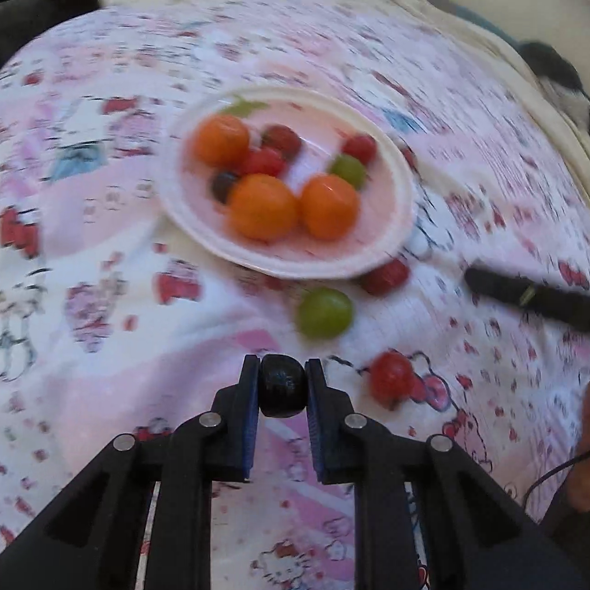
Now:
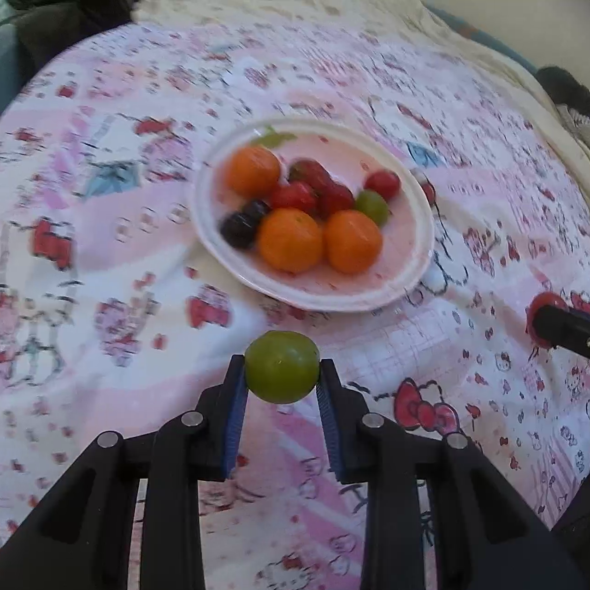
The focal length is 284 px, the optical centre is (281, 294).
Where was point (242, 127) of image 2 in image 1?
[211, 99]
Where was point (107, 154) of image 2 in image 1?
[73, 136]
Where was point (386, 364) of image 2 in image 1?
[368, 334]
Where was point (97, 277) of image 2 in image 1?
[65, 262]
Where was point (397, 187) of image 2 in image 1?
[374, 151]
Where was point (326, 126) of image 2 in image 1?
[298, 93]
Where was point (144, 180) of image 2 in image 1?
[110, 158]
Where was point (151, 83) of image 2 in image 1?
[118, 63]
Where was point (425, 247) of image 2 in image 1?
[406, 210]
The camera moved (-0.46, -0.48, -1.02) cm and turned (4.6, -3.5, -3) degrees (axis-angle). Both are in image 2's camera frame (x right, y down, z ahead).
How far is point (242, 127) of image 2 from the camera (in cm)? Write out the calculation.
Match in image 1: (211, 99)
Lens distortion: too large to triangulate
Depth: about 22.1 cm
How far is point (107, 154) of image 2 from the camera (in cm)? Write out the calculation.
Match in image 1: (73, 136)
Lens distortion: too large to triangulate
Depth: about 20.0 cm
